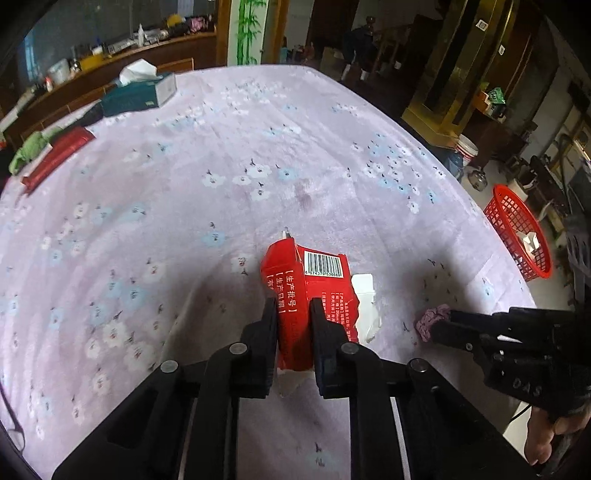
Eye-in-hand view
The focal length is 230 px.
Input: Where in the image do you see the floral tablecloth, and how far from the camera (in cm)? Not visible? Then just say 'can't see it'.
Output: <222, 166>, 23.3 centimetres
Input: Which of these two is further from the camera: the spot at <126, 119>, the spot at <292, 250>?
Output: the spot at <126, 119>
